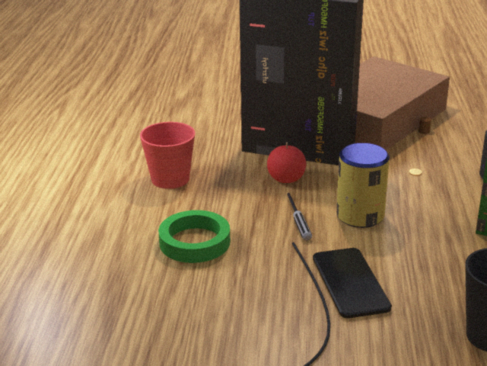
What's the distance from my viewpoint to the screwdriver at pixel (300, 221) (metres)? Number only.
1.27

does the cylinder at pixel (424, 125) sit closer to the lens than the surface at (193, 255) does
No.

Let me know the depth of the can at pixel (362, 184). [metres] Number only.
1.23

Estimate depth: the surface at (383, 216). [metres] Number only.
1.28

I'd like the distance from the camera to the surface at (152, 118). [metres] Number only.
1.62

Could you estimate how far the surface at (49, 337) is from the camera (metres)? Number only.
1.06

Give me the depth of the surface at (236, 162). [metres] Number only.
1.46

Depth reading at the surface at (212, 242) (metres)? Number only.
1.20

